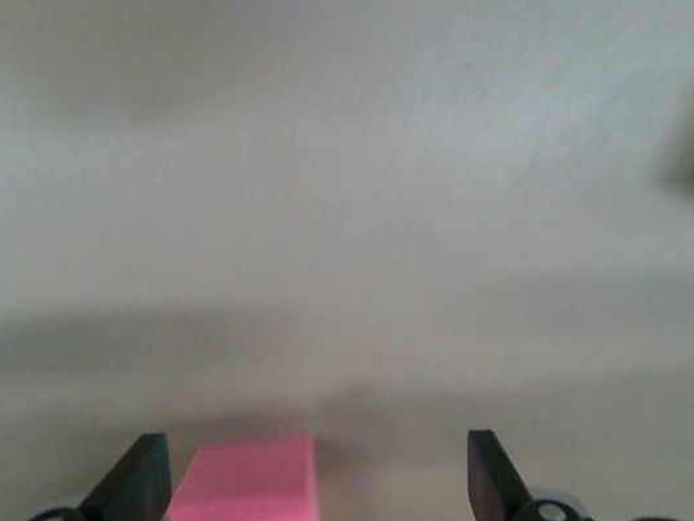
can see the matte pink cube: Yep
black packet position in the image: Black packet not visible
the surface at x=684, y=68 distance from the surface at x=85, y=130: 31.2 centimeters
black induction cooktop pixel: No black induction cooktop in view
the surface at x=546, y=265 camera range: 26.9 centimeters
